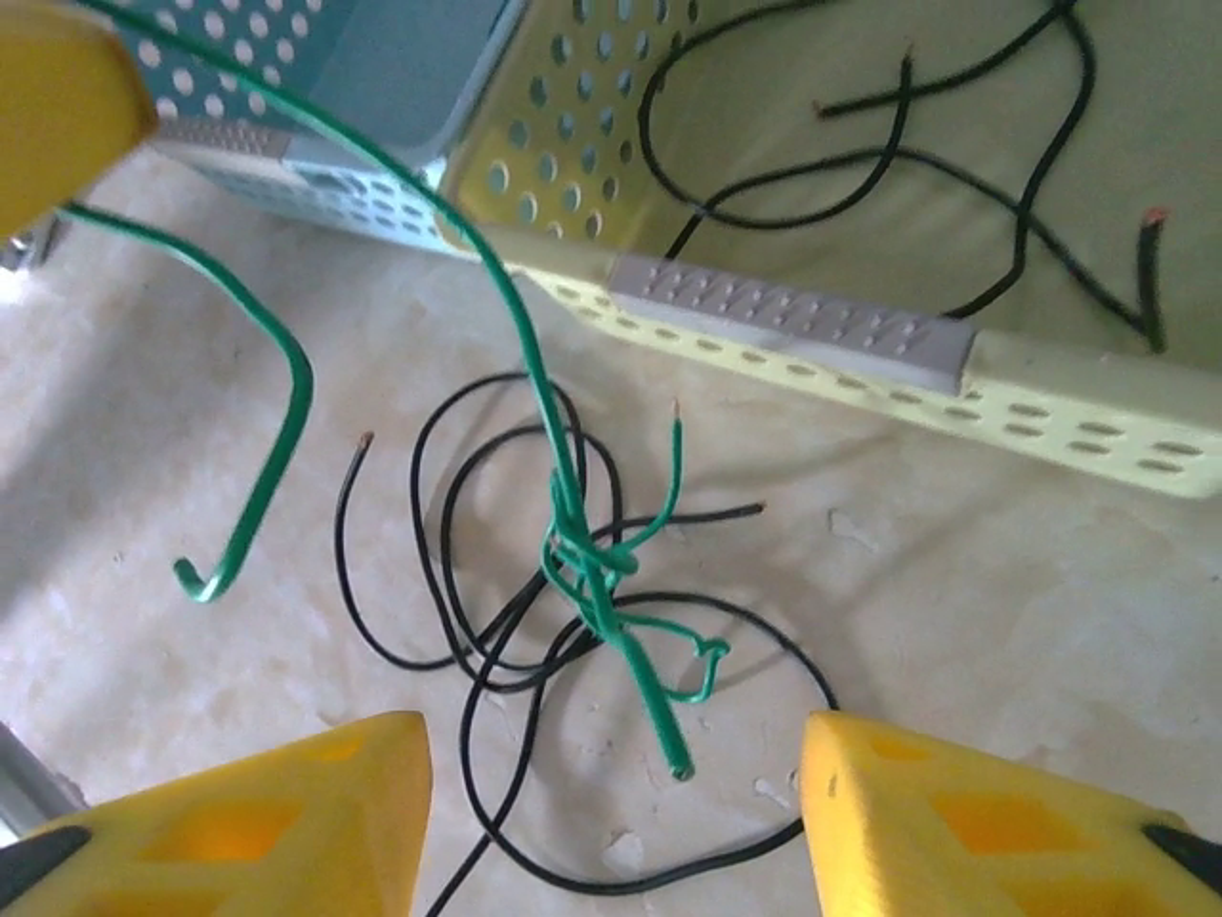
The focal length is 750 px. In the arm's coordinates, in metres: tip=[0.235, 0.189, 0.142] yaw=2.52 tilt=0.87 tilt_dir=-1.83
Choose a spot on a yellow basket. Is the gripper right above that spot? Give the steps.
Yellow basket: at (1058, 383)
Spot straight below the gripper: (798, 741)
Offset right in the picture ≈ 0.064 m
Offset up in the picture ≈ 0.058 m
Picture right, in the arm's axes = (cos(yaw), sin(yaw)) = (cos(2.52), sin(2.52)) = (-0.813, 0.582)
Picture up, in the arm's axes = (-sin(yaw), cos(yaw)) = (-0.582, -0.813)
Move = offset right · picture right + offset up · picture up = 0.064 · (-0.813, 0.582) + 0.058 · (-0.582, -0.813) = (-0.086, -0.010) m
Goal = tip + move = (0.235, 0.189) + (-0.086, -0.010) = (0.149, 0.179) m
Distance to move = √((-0.086)² + (-0.010)²) = 0.087 m
Lined up (within 0.02 m)? 0.087 ≥ 0.02, so no
